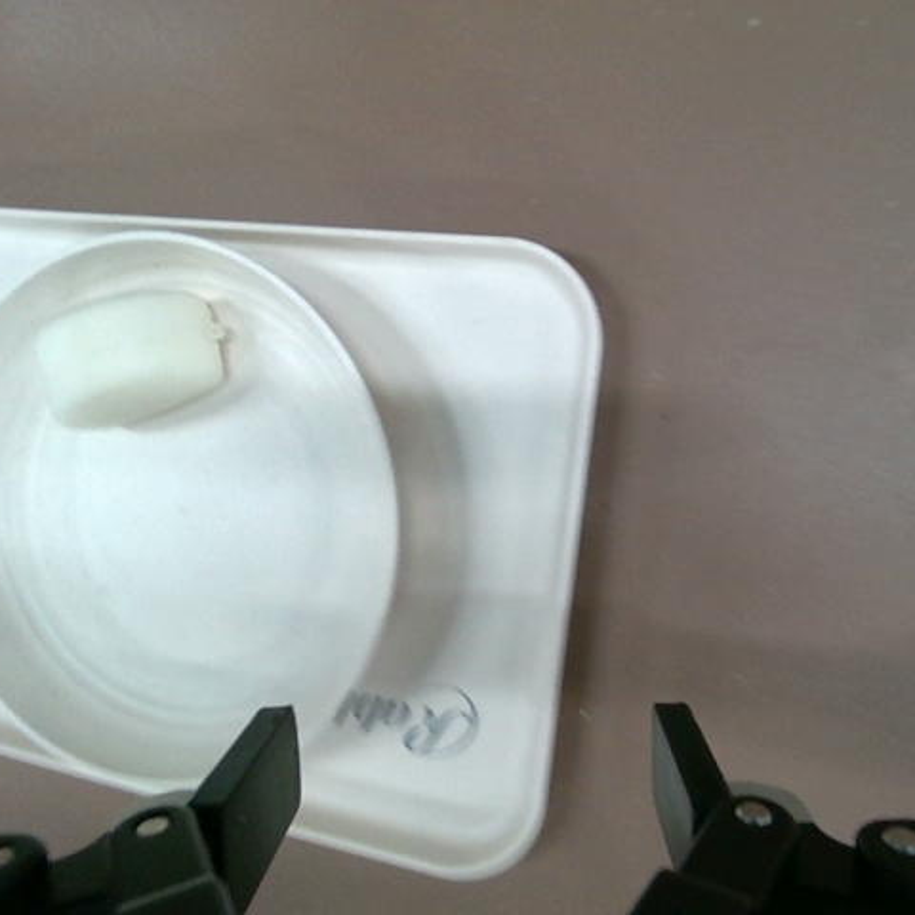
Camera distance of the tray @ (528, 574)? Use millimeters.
254 millimeters

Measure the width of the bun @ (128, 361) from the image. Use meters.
0.044 meters

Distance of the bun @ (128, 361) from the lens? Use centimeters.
24.7 centimeters

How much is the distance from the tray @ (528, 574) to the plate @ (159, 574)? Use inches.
5.9 inches

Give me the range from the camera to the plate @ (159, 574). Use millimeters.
288 millimeters

